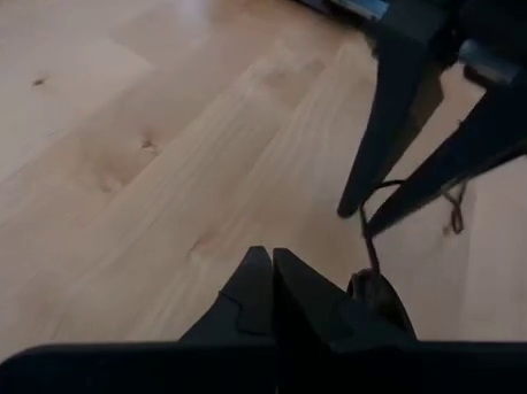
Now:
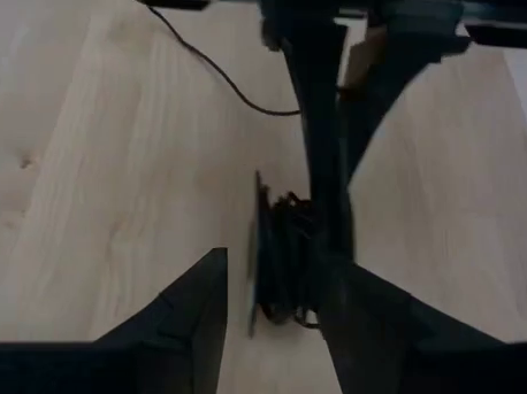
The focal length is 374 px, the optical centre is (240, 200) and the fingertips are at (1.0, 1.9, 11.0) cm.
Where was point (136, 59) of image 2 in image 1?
[282, 104]
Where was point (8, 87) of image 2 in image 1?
[163, 80]
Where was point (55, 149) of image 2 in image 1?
[178, 145]
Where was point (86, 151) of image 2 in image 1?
[205, 159]
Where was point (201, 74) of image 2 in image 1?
[337, 141]
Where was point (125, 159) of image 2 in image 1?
[238, 183]
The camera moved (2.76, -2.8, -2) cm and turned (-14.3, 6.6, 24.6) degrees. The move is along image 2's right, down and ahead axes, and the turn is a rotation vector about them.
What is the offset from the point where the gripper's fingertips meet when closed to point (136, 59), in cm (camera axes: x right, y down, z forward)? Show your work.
In image 1: (282, 104)
Lens distortion: small
With the camera's turn undone = (282, 104) rotated by (14.3, -6.6, -24.6) degrees = (172, -2)
Shift in y = -2 - 59 = -61 px
Pixels from centre = -2 - 200 = -202 px
Depth = (focal length * move down - pixels from centre * move ahead) / shift = (374 * (-2.8) - (-202) * (-2)) / (-61) = (-1047.2 - 404) / (-61) = -1451.2 / (-61) = 23.8 cm
Right of the camera ≈ -6.7 cm
Down from the camera ≈ -9.1 cm
Offset = (right, down, depth) - fingertips = (-6.7, -9.1, 23.8) - (1.0, 1.9, 11.0) = (-7.7, -11.0, 12.8) cm
Between the fingers? no
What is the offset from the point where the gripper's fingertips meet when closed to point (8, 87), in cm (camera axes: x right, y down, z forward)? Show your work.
In image 1: (163, 80)
Lens distortion: small
With the camera's turn undone = (163, 80) rotated by (14.3, -6.6, -24.6) degrees = (35, 23)
Shift in y = 23 - 87 = -64 px
Pixels from centre = 23 - 200 = -177 px
Depth = (focal length * move down - pixels from centre * move ahead) / shift = (374 * (-2.8) - (-177) * (-2)) / (-64) = (-1047.2 - 354) / (-64) = -1401.2 / (-64) = 21.9 cm
Right of the camera ≈ -13.8 cm
Down from the camera ≈ -6.7 cm
Offset = (right, down, depth) - fingertips = (-13.8, -6.7, 21.9) - (1.0, 1.9, 11.0) = (-14.8, -8.6, 10.9) cm
Between the fingers? no
